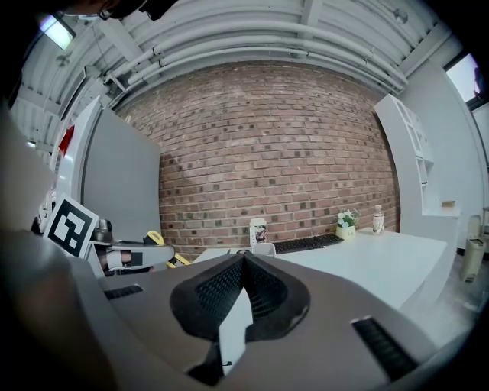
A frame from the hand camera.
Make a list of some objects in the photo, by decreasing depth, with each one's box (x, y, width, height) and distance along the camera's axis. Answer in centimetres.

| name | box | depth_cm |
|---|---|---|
| white plastic container | [249, 218, 18, 29] | 55.7 |
| black keyboard | [274, 234, 69, 20] | 55.0 |
| potted plant | [336, 209, 24, 32] | 50.9 |
| white plastic container | [251, 243, 26, 14] | 47.6 |

